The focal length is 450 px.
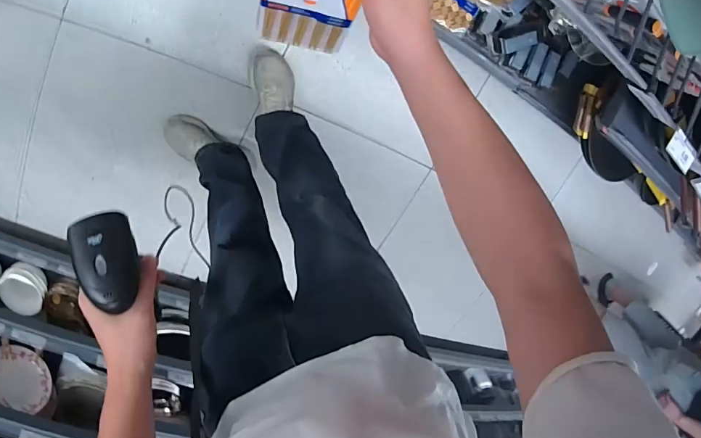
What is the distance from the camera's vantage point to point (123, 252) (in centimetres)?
36.3

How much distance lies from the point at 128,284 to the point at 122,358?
72 mm

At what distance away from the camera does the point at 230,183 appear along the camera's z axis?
98.8 cm

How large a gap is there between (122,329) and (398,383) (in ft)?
0.993

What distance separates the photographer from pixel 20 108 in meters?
0.962

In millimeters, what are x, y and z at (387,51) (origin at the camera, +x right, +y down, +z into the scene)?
(35, -145, 372)

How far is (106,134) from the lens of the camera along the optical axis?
106.9 cm

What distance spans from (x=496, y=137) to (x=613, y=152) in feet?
3.566

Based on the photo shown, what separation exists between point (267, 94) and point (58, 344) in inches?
34.56

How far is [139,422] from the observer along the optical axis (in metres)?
0.362

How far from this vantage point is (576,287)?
1.089ft

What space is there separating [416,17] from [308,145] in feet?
2.216

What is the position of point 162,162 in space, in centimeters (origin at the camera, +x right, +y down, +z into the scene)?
(-50.7, -15.3, 113.4)

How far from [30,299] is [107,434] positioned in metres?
0.975

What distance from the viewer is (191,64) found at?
104.6 centimetres

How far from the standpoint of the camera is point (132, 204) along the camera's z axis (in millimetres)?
1164

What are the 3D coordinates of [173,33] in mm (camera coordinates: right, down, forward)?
(-439, -473, 999)

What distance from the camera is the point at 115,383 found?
359 mm
